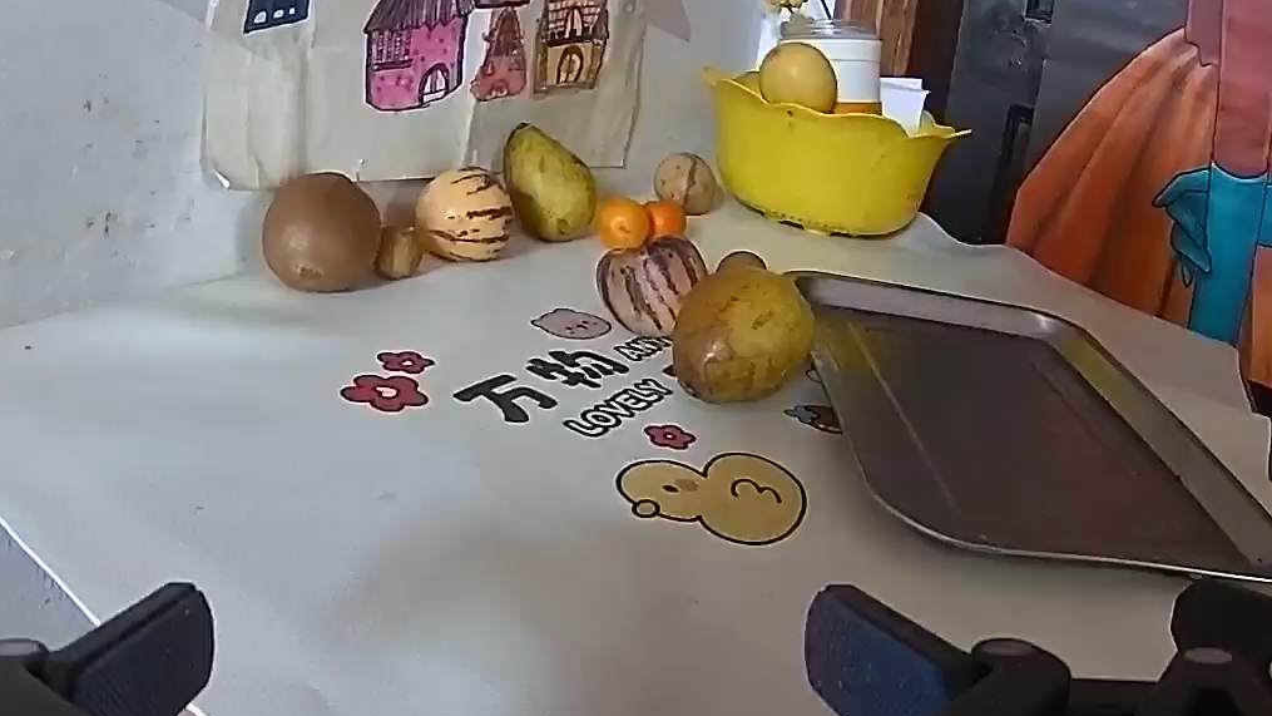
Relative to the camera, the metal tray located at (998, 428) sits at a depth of 38.1 centimetres.
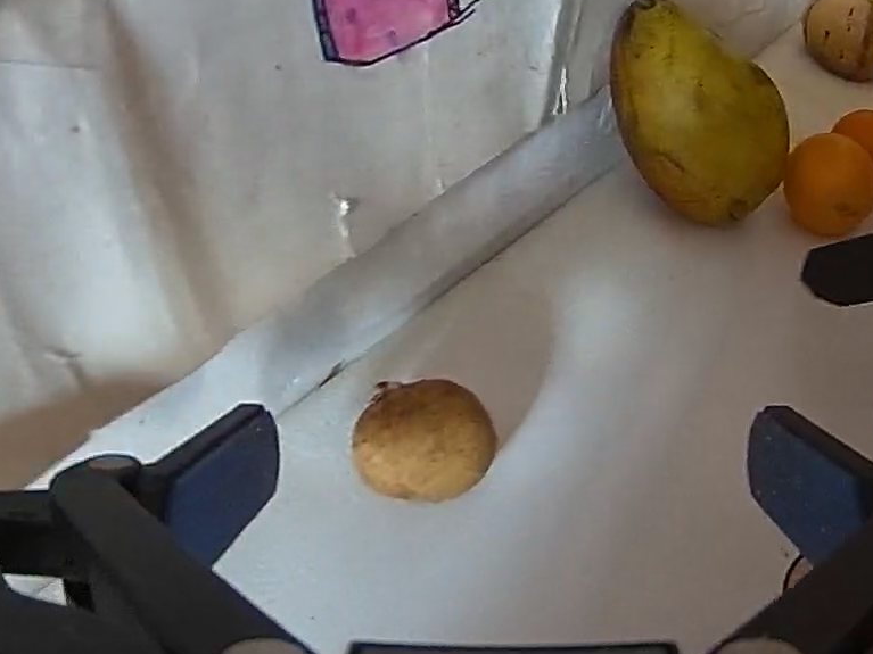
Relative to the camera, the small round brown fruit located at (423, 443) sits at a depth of 16.4 centimetres.
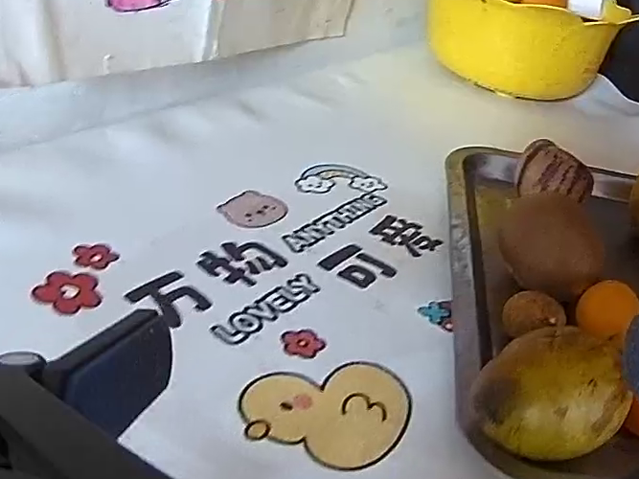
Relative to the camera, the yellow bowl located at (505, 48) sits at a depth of 60.2 centimetres.
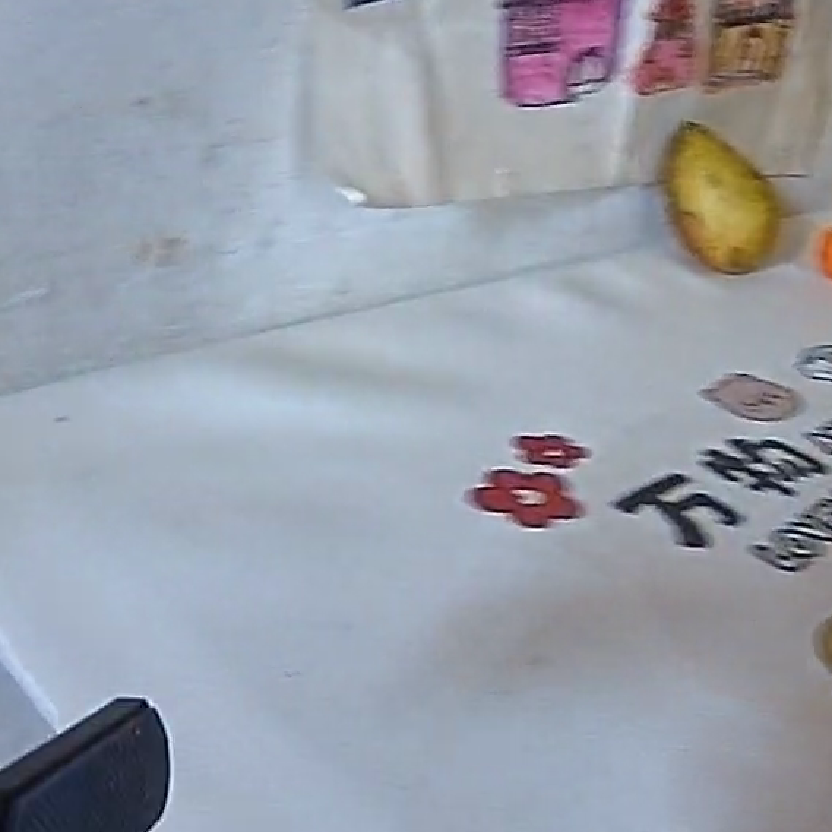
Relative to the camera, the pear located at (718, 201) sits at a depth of 49.4 centimetres.
